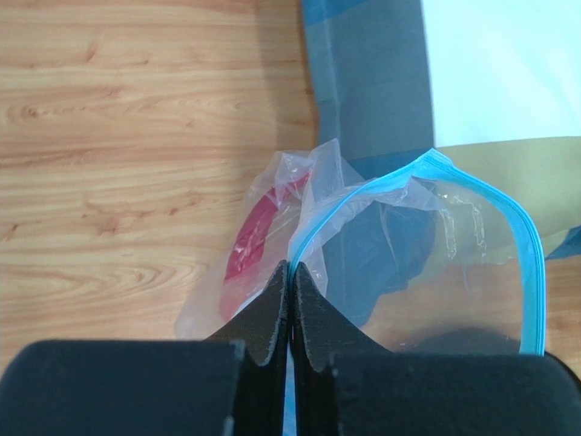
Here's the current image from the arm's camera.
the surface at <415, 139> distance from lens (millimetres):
333
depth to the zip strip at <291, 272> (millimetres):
135
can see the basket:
No
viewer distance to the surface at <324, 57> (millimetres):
370
